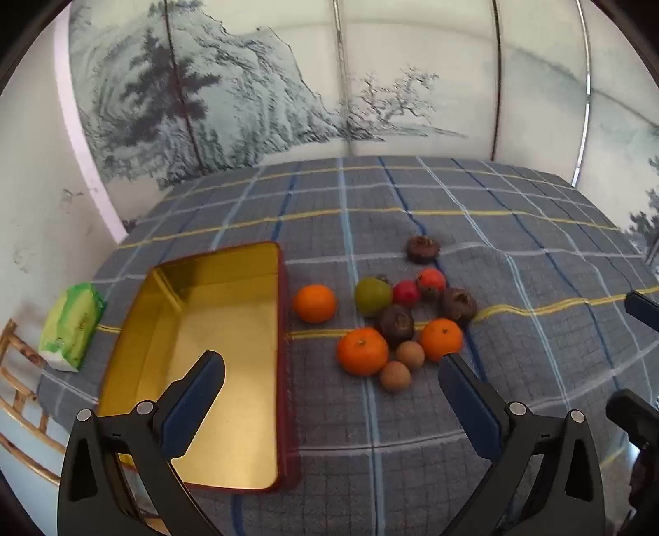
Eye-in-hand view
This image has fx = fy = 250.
The picture puts the point at (x=457, y=165) at a depth of 0.620 meters.
The picture puts the point at (x=158, y=179) at a depth of 0.689 meters.
The picture puts the point at (x=150, y=226) at a depth of 0.555 meters.
The picture puts the point at (x=276, y=488) at a depth of 0.113 meters.
The picture puts the point at (x=341, y=311) at a depth of 0.277 meters.
The picture puts the point at (x=317, y=193) at a depth of 0.528 meters.
The point at (x=391, y=321) lies at roughly 0.230 meters from the camera.
Measured in 3D, the distance from the point at (x=341, y=311) to the point at (x=391, y=321) is 0.065 meters.
